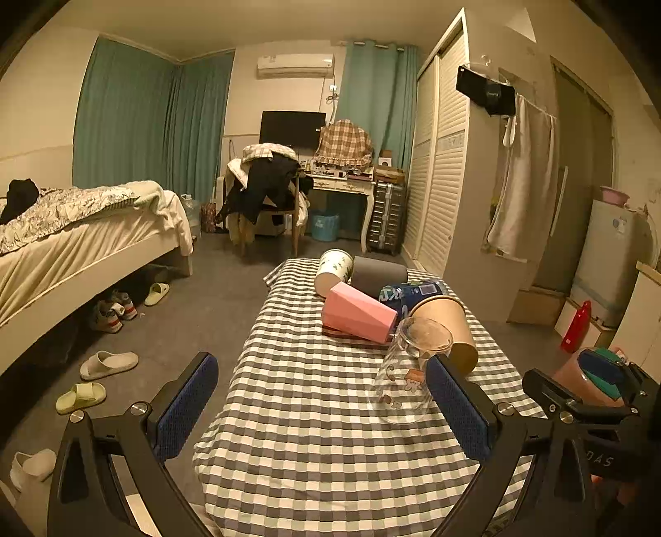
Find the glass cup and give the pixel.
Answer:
(407, 372)

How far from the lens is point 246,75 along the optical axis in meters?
2.28

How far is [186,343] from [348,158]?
2276 millimetres

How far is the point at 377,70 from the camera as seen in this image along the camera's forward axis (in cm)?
208.2

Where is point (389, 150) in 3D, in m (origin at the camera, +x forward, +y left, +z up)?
(2.461, -0.752, 1.458)

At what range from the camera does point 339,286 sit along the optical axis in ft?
1.18

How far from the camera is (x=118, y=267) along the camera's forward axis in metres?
0.94

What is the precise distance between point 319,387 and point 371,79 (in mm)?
3107

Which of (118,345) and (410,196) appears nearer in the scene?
(118,345)

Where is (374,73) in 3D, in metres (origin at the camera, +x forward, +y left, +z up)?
(2.106, -0.604, 2.367)

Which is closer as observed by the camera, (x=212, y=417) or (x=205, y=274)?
(x=212, y=417)

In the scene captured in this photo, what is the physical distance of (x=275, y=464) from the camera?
0.17 meters

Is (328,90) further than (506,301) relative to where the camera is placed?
Yes

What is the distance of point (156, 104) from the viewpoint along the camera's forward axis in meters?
2.21

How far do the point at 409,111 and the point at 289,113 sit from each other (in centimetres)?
134.6

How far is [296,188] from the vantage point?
1903 millimetres

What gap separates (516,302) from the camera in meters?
1.36

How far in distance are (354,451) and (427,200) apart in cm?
208.0
